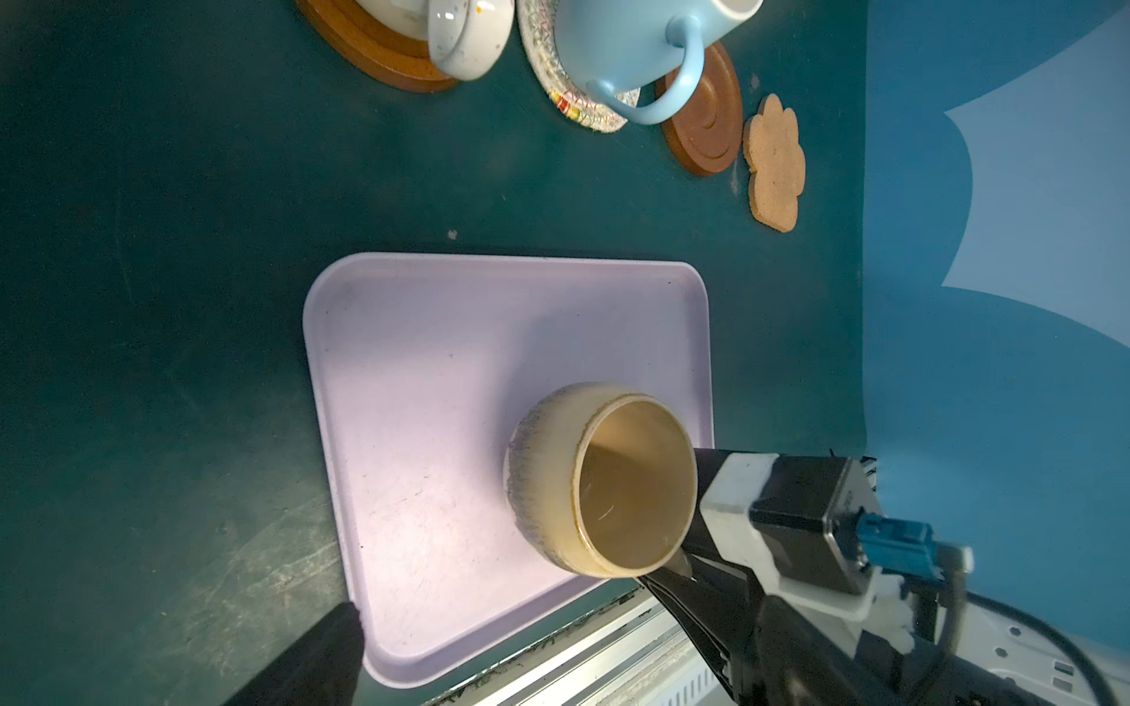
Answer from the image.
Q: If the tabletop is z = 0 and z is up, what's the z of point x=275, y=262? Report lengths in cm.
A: 0 centimetres
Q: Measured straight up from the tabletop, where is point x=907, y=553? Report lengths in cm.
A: 20 centimetres
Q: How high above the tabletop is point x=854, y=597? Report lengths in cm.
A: 18 centimetres
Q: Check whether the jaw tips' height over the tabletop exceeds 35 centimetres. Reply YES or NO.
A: NO
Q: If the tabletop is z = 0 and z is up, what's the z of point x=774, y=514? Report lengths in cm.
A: 17 centimetres
